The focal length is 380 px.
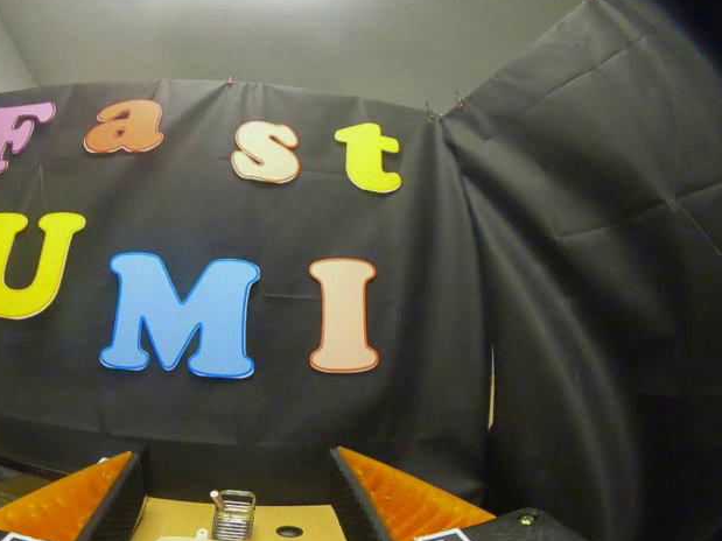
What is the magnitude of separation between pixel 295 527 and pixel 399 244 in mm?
790

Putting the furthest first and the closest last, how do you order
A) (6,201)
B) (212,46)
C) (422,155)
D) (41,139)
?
1. (212,46)
2. (422,155)
3. (41,139)
4. (6,201)

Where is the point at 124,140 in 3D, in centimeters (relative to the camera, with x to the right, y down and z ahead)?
(-61.0, -43.2, 82.1)

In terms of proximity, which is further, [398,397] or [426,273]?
[426,273]

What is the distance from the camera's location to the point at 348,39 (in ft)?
6.112

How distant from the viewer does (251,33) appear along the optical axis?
1.788 metres

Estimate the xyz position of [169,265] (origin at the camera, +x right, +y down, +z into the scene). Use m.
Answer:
(-0.407, -0.018, 0.727)

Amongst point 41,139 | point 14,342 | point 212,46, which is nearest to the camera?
point 14,342

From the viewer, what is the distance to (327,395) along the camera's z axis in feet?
2.469

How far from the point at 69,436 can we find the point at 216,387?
339 millimetres

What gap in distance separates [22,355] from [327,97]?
4.203 feet

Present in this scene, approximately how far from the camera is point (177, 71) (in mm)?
1958

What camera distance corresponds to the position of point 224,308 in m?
0.735

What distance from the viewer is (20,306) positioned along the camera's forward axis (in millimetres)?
545

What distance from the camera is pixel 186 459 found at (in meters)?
0.593

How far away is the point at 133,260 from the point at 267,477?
0.610m

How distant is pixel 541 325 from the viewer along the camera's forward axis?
82.0cm

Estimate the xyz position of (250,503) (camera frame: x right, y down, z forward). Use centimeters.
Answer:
(-15.5, 45.3, 50.7)

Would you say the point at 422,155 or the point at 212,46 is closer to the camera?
the point at 422,155

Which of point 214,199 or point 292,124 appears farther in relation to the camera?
point 292,124

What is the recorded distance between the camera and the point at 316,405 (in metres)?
0.736

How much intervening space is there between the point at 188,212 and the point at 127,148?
0.306 meters

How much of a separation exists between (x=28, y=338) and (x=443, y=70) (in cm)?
253.8
